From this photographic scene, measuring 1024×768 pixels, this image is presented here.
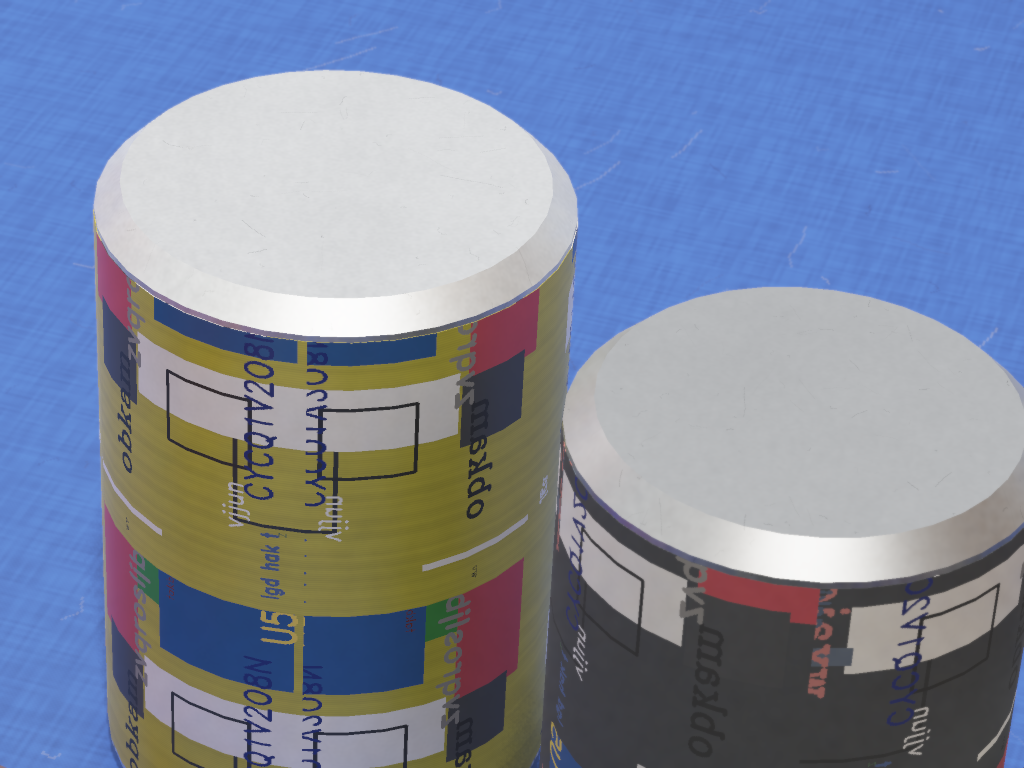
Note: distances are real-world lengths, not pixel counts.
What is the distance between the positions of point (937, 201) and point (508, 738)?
8.67 inches

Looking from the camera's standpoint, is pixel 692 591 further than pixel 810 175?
No

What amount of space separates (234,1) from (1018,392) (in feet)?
1.200

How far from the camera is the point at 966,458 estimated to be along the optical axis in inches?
18.07

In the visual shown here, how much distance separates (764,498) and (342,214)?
102 millimetres

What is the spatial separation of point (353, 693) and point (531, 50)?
0.277m

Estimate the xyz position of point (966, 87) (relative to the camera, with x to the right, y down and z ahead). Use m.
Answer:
(0.102, -0.067, 0.784)

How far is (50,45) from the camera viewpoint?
0.781 m

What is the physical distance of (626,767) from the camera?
0.472 meters

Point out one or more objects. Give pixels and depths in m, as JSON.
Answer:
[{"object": "can", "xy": [330, 426], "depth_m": 0.513}]

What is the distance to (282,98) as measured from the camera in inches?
21.69

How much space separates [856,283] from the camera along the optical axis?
716mm

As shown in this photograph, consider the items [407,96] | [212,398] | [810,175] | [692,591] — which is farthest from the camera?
[810,175]

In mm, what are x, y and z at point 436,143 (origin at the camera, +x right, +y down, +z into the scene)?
(-12, -37, 542)

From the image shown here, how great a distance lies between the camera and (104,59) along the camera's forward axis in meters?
0.777

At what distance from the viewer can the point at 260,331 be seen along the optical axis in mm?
505

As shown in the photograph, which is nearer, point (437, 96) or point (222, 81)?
point (437, 96)

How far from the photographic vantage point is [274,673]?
0.541 m
